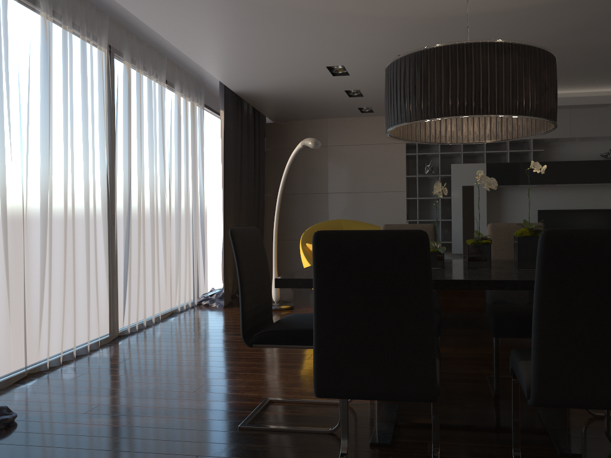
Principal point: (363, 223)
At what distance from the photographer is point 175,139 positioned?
18.5 ft

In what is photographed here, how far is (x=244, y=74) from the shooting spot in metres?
5.37

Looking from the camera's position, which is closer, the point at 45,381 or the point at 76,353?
the point at 45,381

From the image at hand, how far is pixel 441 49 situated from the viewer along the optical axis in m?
2.17

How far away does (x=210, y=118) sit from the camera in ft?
23.0

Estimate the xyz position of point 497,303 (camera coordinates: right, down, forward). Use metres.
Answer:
(0.63, 0.37, 2.47)

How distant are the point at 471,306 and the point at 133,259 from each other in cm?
342

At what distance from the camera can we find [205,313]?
5.65 m

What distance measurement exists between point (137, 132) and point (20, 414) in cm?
275

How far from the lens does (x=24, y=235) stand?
330 centimetres

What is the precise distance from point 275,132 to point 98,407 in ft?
18.7

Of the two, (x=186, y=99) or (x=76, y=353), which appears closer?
(x=76, y=353)

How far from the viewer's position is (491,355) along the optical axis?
247 centimetres

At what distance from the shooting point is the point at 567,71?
610 cm

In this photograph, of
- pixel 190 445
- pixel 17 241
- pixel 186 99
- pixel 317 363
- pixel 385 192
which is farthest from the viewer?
pixel 385 192

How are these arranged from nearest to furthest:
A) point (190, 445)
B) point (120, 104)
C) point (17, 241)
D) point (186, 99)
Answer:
1. point (190, 445)
2. point (17, 241)
3. point (120, 104)
4. point (186, 99)

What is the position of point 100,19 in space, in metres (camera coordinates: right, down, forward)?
(-2.09, -1.63, 4.19)

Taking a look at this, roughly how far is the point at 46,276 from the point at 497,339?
2.96m

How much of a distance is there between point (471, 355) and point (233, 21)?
118 inches

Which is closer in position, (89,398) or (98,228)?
(89,398)

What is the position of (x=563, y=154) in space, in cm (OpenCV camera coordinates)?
(291, -101, 762)

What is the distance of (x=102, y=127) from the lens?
4164 millimetres

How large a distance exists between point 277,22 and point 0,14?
1.75 m
